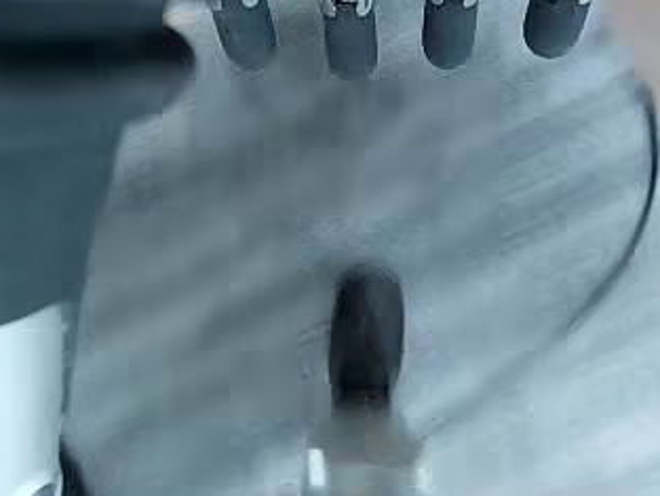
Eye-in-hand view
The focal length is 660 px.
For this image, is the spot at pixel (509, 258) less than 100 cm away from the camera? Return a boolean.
true
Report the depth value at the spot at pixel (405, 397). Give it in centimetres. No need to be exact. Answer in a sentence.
The depth of the spot at pixel (405, 397) is 63 cm.
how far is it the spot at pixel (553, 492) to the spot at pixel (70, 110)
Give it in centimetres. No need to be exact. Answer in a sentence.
The distance from the spot at pixel (553, 492) to the spot at pixel (70, 110) is 67 cm.
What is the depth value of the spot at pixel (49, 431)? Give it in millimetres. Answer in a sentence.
From the lens, the spot at pixel (49, 431) is about 124 mm away.
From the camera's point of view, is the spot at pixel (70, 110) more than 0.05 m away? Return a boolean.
true
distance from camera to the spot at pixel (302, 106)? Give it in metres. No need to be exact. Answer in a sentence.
The spot at pixel (302, 106) has a depth from the camera of 0.61 m.
